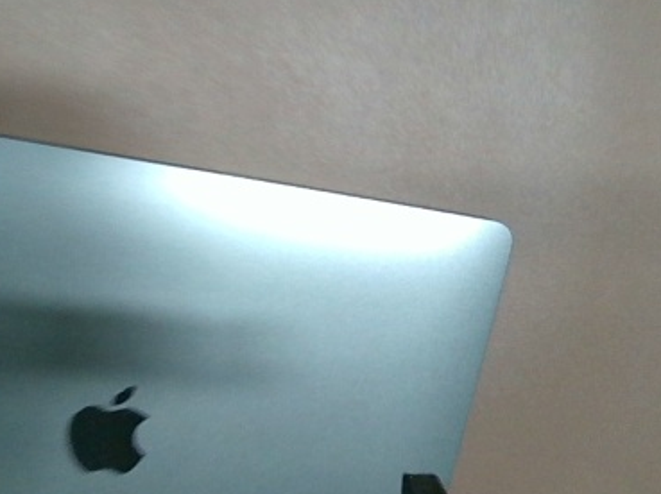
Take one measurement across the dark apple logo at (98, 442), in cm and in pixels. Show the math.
Real span ≈ 3.1 cm
Edge pixels: (73, 455), (144, 421)
Span in the image = √((144 - 73)² + (455 - 421)²) = 79 px
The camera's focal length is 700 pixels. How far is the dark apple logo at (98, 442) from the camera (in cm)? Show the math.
Depth = focal length × real span / span in the image = 700 × 3.1 / 79 = 27.5 cm
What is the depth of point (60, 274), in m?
0.256
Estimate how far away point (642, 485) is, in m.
0.333
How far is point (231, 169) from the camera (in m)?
0.266
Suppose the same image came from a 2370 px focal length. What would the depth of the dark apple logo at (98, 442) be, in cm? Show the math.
Depth = focal length × real span / span in the image = 2370 × 3.1 / 79 = 93.0 cm
